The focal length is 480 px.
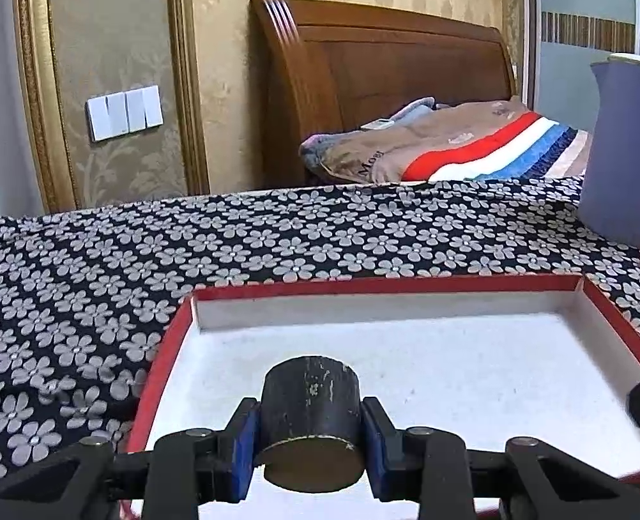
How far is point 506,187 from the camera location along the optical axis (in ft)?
2.202

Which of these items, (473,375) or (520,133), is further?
(520,133)

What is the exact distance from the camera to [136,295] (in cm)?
41.7

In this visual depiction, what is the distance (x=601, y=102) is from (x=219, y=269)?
514mm

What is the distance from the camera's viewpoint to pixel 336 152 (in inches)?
46.66

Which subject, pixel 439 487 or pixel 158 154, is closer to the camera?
pixel 439 487

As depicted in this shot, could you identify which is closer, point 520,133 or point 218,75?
point 218,75

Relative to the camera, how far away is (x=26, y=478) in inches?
2.76

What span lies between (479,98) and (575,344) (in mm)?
2056

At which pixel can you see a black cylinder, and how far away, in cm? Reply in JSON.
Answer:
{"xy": [310, 412], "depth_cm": 12.8}

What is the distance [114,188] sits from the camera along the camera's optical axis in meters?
0.970

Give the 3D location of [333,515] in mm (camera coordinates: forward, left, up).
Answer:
(216, -7, -127)

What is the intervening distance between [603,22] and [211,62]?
10.295ft

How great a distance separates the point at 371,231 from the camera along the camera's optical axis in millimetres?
530

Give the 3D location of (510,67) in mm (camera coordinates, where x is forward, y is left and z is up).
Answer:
(2408, -1077, 1105)

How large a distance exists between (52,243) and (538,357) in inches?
21.16

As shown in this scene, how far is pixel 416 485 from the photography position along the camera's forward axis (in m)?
0.094

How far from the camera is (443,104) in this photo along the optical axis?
179.8cm
